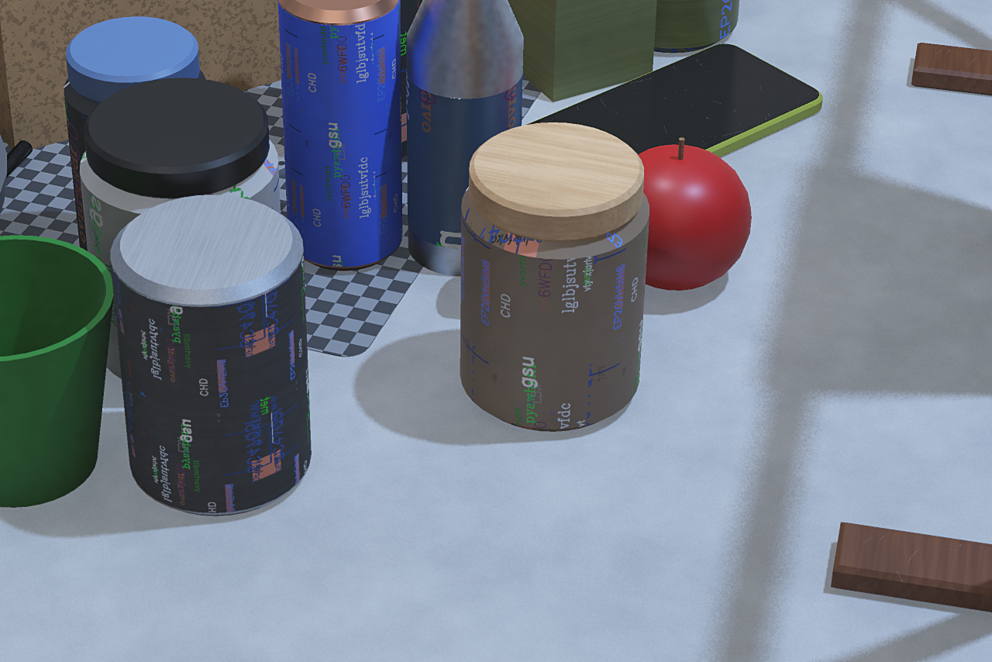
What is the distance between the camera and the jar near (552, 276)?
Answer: approx. 95.9 centimeters
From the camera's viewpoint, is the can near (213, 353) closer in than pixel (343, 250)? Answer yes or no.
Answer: yes
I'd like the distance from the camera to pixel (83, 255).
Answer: approx. 96.8 centimeters
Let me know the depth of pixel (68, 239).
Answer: approx. 112.4 centimeters
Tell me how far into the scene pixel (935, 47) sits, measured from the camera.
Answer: approx. 126.3 centimeters
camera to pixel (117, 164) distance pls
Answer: approx. 96.4 centimeters
